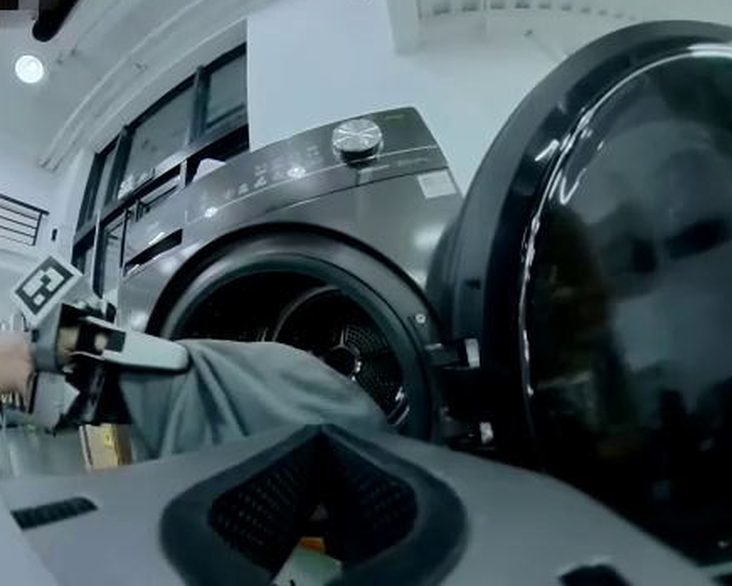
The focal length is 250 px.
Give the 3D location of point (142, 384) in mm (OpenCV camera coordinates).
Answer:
(-197, 83, 165)

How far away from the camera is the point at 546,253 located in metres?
0.154

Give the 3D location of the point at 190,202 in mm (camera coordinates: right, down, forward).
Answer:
(-276, -149, 335)

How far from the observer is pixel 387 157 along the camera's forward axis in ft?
0.997

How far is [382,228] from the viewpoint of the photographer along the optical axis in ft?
0.935

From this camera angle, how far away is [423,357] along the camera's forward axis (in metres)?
0.267

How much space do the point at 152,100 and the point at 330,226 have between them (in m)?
4.687

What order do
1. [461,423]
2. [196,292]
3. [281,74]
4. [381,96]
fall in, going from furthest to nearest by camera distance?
[281,74] → [381,96] → [196,292] → [461,423]

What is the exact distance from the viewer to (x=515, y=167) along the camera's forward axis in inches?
6.81

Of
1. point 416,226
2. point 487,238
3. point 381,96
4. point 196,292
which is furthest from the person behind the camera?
point 381,96

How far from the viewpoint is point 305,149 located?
320 millimetres

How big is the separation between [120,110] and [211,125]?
7.001 ft

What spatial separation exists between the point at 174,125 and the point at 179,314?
3627 mm

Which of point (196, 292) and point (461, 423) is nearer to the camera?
point (461, 423)

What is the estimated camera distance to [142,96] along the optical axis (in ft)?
7.507

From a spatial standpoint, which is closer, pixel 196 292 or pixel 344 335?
pixel 196 292

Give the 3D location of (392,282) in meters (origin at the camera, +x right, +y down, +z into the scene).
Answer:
(0.030, -0.012, 0.285)

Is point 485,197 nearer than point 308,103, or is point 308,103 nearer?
point 485,197

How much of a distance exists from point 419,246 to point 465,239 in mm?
75

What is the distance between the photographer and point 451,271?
0.711ft

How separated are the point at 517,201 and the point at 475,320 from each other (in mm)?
94

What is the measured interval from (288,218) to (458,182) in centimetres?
21.4

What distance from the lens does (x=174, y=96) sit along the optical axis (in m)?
2.518
